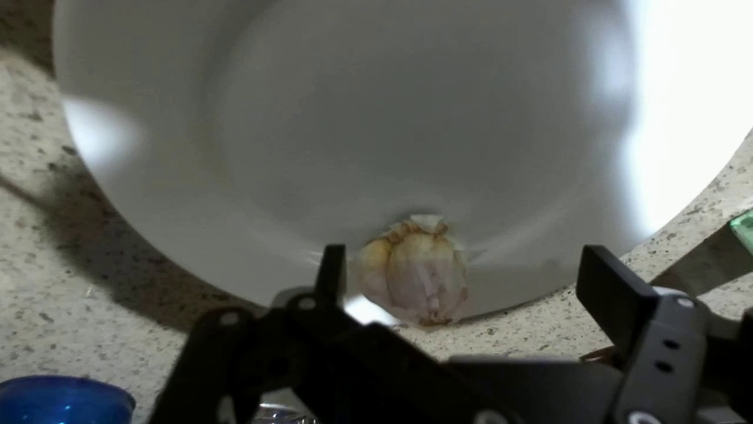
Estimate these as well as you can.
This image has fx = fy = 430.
1. Not the length, the width: how wide is the garlic (cm)? Roughly is fine. Spell it out.
Five centimetres.
2. Between the white plate and the garlic, which is nearer the lens?
The white plate.
3. how far is it the garlic located at (417,277) to the white plate located at (412,118)
Give it in cm. Roughly is fine. Spell it out.
Seven centimetres.
